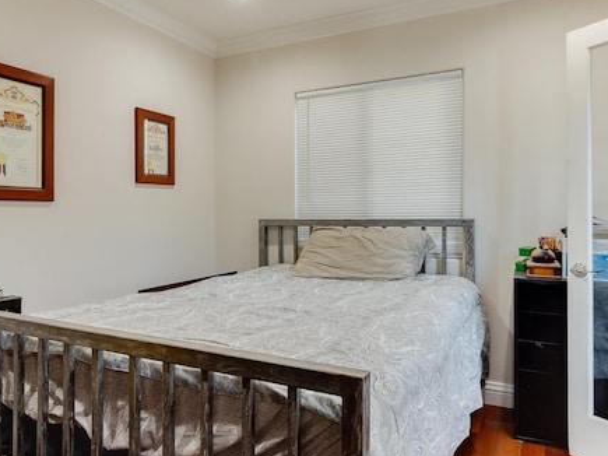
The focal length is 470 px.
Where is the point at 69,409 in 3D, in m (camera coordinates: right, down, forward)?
(-0.71, 0.55, 1.39)

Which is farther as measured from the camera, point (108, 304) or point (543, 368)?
point (543, 368)

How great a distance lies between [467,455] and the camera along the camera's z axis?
2356 millimetres

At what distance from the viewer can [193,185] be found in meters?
3.62

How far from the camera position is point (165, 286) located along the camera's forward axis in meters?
3.20

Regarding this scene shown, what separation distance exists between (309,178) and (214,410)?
251 centimetres

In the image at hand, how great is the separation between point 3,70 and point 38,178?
1.80 feet

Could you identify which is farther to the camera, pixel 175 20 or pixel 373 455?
pixel 175 20

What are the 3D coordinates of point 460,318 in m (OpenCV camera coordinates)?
(0.71, 0.41, 2.20)

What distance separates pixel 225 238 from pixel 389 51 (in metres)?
1.89

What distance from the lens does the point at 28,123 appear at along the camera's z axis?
2316 mm

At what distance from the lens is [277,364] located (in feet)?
3.54

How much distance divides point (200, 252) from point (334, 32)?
1944 millimetres

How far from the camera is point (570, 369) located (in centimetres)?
237

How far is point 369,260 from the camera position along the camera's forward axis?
9.62 feet

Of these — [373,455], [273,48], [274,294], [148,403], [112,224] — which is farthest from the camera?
[273,48]

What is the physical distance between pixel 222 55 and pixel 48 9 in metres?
1.55

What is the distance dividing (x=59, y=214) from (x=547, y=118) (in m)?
2.86

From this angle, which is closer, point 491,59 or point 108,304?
point 108,304

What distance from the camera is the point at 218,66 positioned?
382 cm

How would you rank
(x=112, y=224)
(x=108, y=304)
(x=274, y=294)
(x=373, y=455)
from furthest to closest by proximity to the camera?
(x=112, y=224) → (x=274, y=294) → (x=108, y=304) → (x=373, y=455)

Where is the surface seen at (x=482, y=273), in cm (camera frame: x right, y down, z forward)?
(111, 28, 303)

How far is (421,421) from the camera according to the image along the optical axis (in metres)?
1.39
